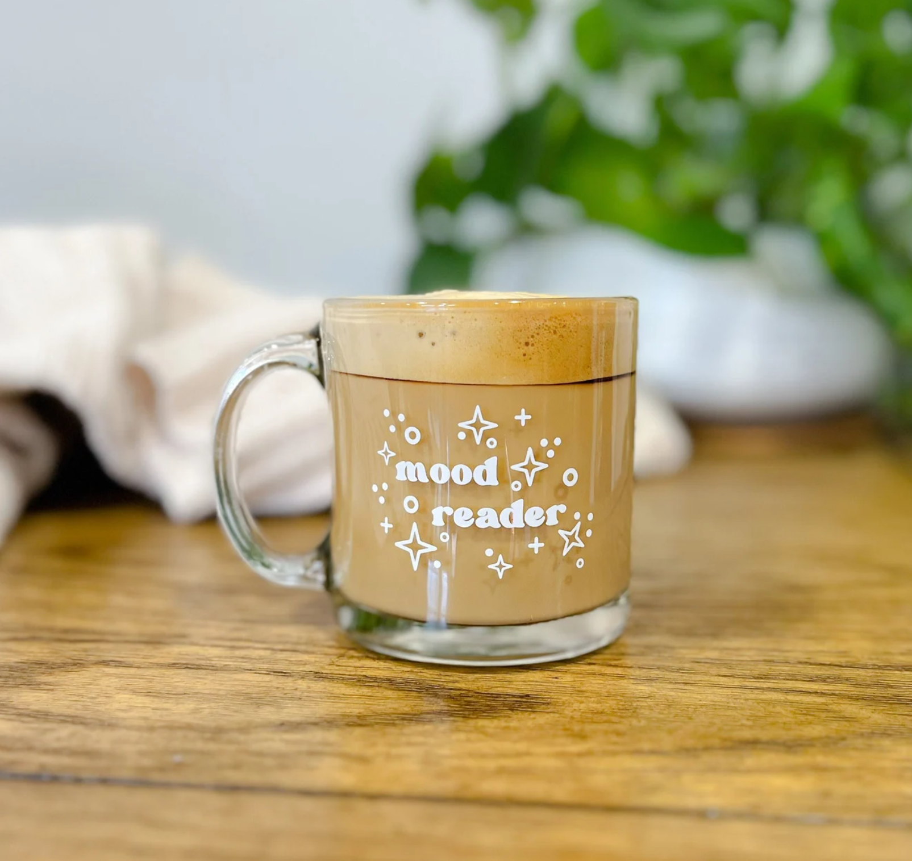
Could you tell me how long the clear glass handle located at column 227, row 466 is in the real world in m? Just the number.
0.063
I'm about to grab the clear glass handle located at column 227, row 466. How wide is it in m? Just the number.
0.036
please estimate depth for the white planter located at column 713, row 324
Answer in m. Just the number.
0.606
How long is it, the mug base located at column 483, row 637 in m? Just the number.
0.068
